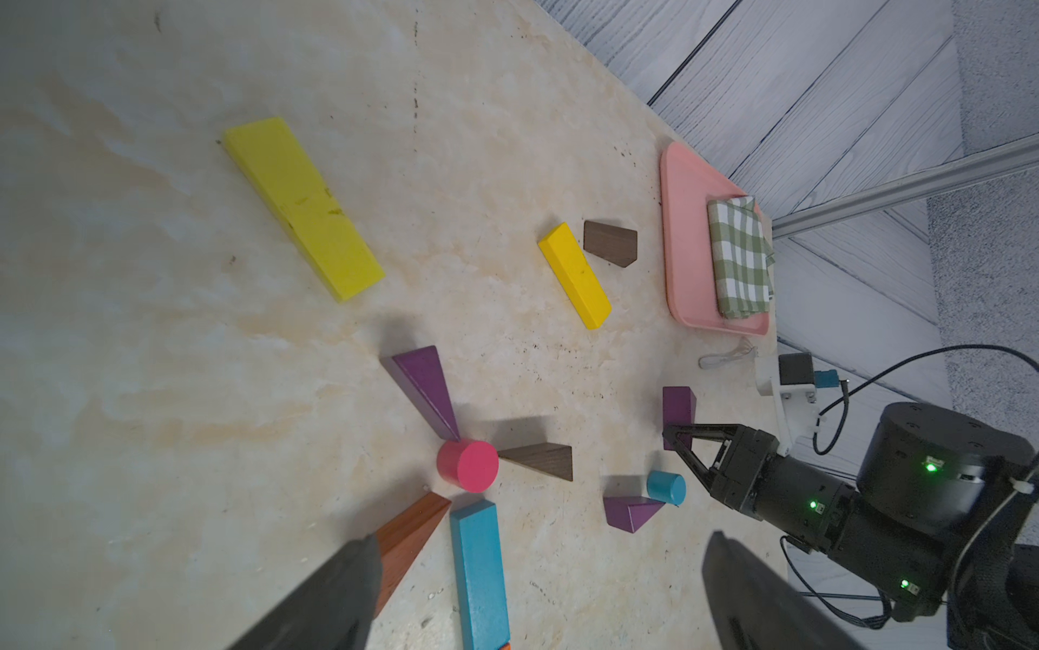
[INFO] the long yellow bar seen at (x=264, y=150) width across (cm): 2.9
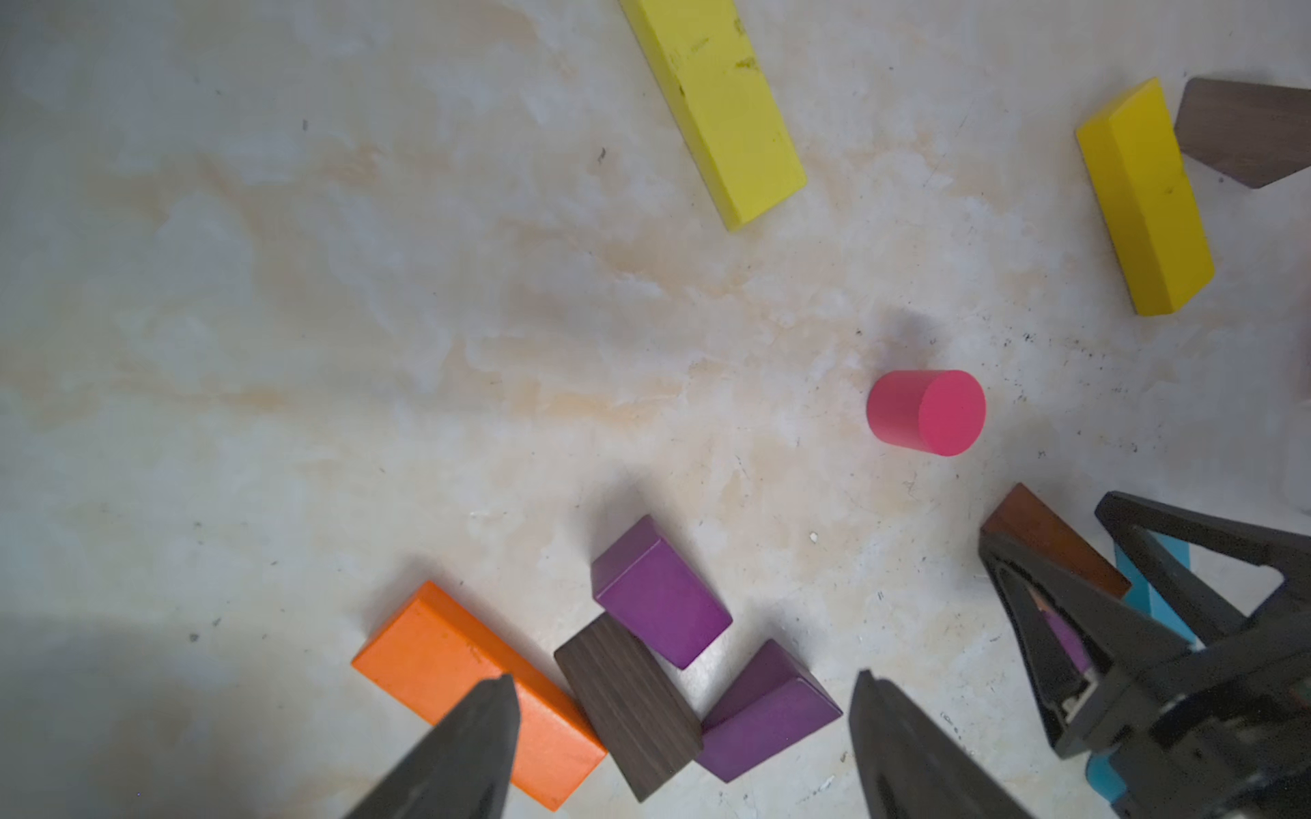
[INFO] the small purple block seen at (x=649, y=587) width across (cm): 3.0
